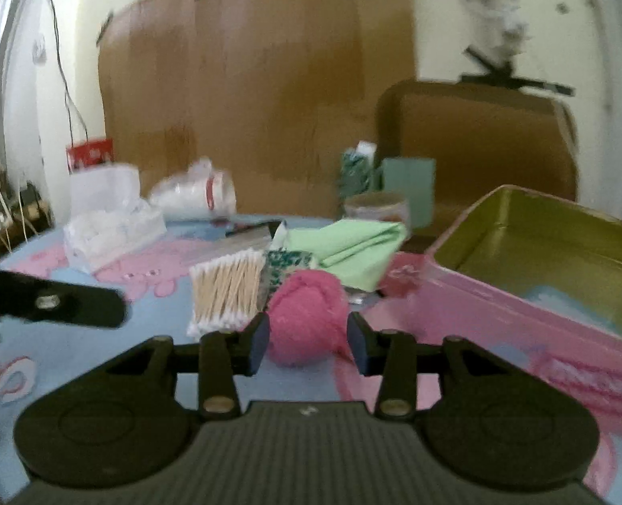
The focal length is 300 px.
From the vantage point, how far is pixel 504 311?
14.2cm

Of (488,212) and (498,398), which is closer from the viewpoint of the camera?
(498,398)

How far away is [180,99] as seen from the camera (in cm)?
52.4

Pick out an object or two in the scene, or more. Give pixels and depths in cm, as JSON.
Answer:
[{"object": "folded green cloth", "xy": [350, 243], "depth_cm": 26.2}, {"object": "rectangular tin", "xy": [510, 307], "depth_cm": 13.8}, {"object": "white tissue pack", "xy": [110, 231], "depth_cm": 34.4}, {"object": "pink towel", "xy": [306, 323], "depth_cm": 16.6}]

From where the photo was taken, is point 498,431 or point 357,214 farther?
point 357,214

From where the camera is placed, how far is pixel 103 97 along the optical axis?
1.858 feet

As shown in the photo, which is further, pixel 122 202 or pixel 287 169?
pixel 287 169

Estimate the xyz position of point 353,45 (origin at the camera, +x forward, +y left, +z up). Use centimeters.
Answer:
(39.5, -6.8, 33.5)

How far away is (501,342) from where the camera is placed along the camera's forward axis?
14.8cm

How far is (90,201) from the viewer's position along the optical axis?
33.0cm

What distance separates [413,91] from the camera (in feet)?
1.318

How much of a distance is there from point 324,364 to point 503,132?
434 mm

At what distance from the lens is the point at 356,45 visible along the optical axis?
15.50 inches

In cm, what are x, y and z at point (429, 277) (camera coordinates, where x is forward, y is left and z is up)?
(18.0, -7.6, -1.6)

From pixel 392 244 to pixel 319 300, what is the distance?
0.355ft

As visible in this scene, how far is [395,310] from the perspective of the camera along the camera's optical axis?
237 mm

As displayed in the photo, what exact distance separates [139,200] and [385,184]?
1.269ft

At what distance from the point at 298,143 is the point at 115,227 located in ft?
1.098
